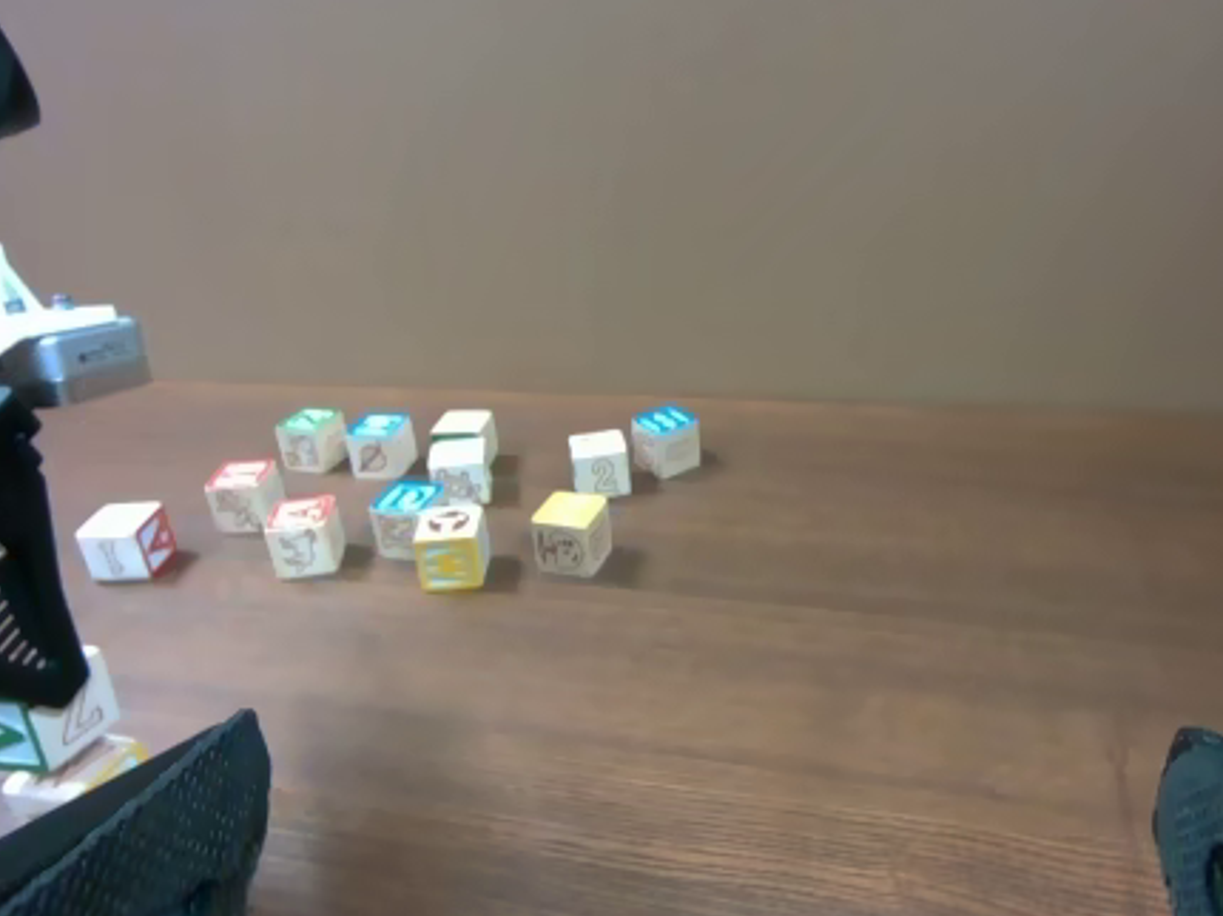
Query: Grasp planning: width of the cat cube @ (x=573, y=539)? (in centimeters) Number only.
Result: 3.7
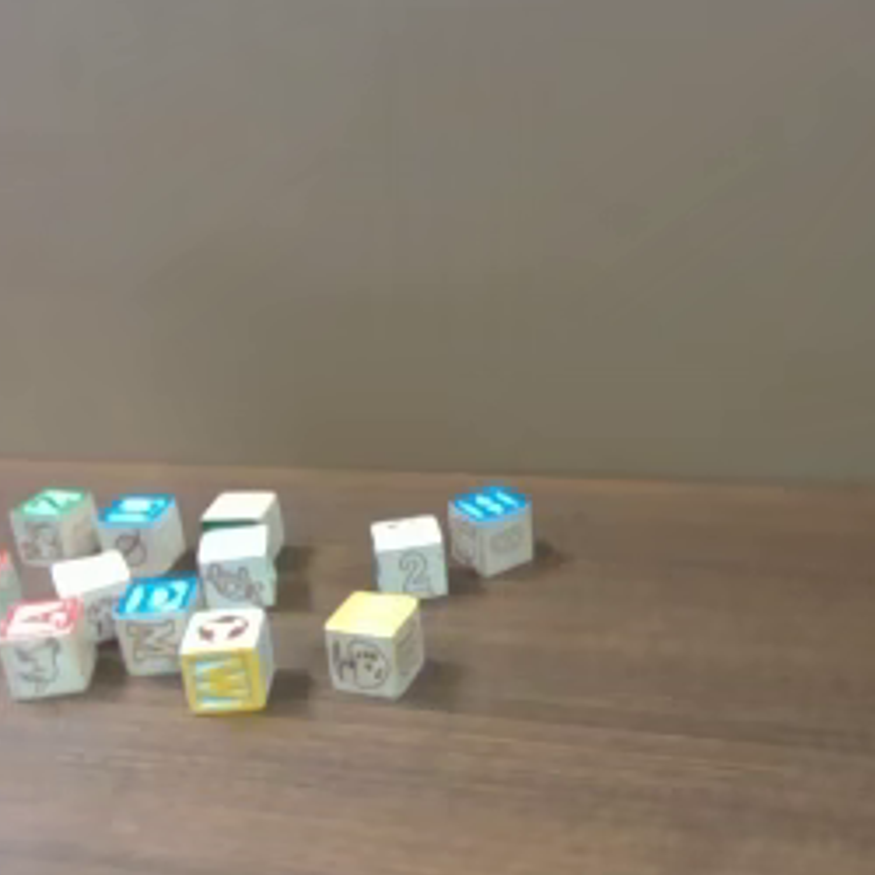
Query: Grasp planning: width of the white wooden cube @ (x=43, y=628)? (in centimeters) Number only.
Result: 3.7
